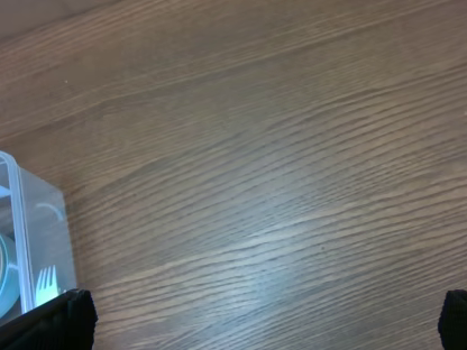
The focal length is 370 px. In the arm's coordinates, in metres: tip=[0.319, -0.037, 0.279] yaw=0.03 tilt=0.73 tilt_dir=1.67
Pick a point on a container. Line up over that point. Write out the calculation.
Container: at (18, 202)
Spot straight below the gripper: (280, 296)
Error right in the image: about -0.230 m
Error up in the image: about 0.078 m
Image right, in the arm's axes = (cos(yaw), sin(yaw)) = (cos(0.03), sin(0.03)) = (1.000, 0.030)
Image up, in the arm's axes = (-sin(yaw), cos(yaw)) = (-0.030, 1.000)
Move = error right * image right + error up * image up = -0.230 * (1.000, 0.030) + 0.078 * (-0.030, 1.000) = (-0.232, 0.071) m
Goal = tip + move = (0.319, -0.037) + (-0.232, 0.071) = (0.087, 0.034) m
Length of the move = sqrt((-0.232)^2 + 0.071^2) = 0.243 m
Lined up to begin with (within 0.02 m)? 0.243 >= 0.02, so no
